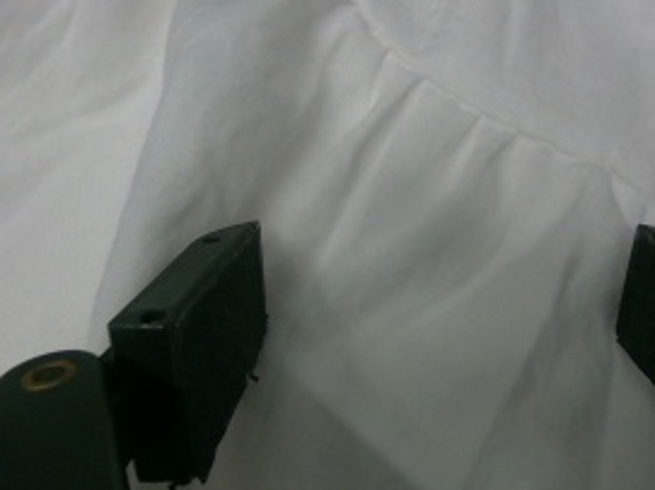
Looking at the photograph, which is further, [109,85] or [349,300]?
[109,85]

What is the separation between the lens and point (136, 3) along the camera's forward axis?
0.18 metres

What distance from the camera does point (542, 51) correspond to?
0.15 meters

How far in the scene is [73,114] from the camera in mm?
172

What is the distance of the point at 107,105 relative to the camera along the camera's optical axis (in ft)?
0.56

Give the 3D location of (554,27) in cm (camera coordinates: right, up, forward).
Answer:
(7.0, 6.7, 15.3)

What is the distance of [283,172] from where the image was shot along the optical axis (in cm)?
13.5

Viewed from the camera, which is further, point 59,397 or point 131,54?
point 131,54

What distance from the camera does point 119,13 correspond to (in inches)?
6.95

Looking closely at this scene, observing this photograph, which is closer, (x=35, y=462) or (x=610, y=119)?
(x=35, y=462)

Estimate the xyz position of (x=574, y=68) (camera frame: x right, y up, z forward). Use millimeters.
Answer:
(73, 52, 146)

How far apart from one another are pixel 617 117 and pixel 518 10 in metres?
0.05

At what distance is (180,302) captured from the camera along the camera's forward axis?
0.07 metres

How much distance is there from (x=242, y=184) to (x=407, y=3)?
84mm

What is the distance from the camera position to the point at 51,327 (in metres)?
0.13

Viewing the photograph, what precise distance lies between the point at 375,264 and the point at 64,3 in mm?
143

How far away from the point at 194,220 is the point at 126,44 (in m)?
0.08
